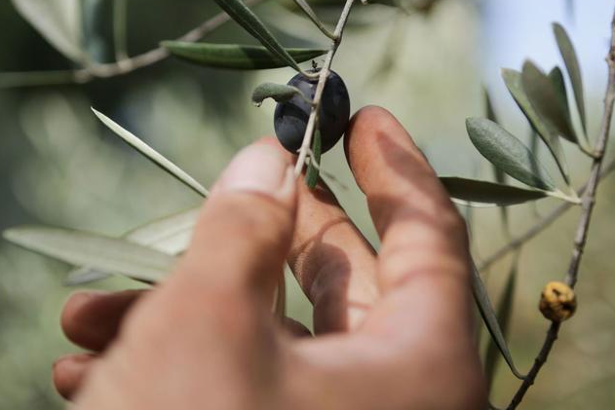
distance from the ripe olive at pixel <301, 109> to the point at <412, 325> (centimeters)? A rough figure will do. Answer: approximately 8 cm
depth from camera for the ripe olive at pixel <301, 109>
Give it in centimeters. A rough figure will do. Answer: approximately 27 cm
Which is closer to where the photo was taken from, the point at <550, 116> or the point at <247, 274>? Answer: the point at <247, 274>
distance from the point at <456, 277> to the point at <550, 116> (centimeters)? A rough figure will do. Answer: approximately 9 cm
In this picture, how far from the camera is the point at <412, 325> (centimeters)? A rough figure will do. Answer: approximately 21 cm
